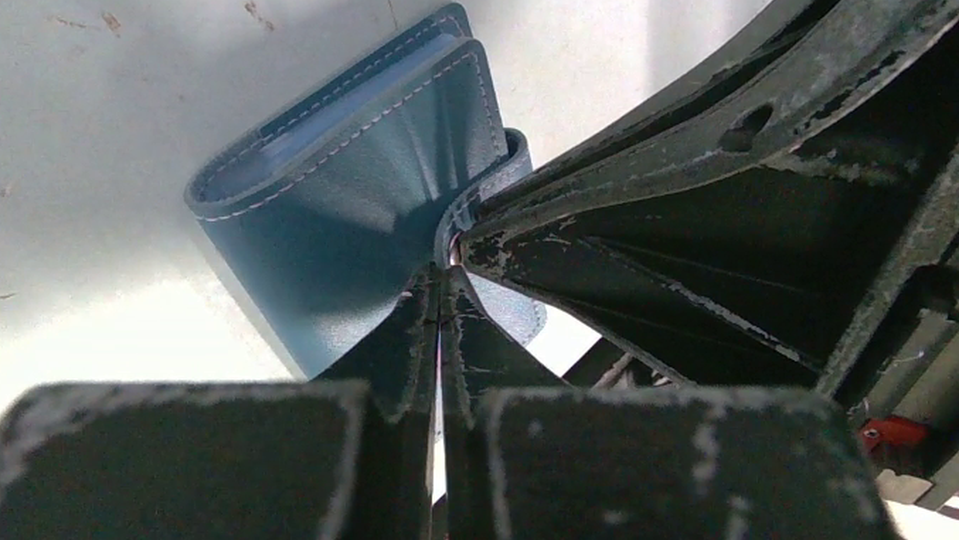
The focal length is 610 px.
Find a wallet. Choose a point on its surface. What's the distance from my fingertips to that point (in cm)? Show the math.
Where the fingertips would meet: pixel (441, 282), depth ~ 14.9 cm
Wallet: pixel (332, 201), depth ~ 12.7 cm
Ahead = object depth - fingertip depth = 12.7 - 14.9 = -2.2 cm
Right of the fingertips ~ -2.2 cm
Down from the fingertips ~ -1.9 cm
Total distance = sqrt(ahead**2 + right**2 + down**2) = sqrt((-2.2)**2 + (-2.2)**2 + (-1.9)**2) = 3.6 cm
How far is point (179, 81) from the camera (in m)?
0.114
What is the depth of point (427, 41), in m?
0.144
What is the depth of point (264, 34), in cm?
12.1
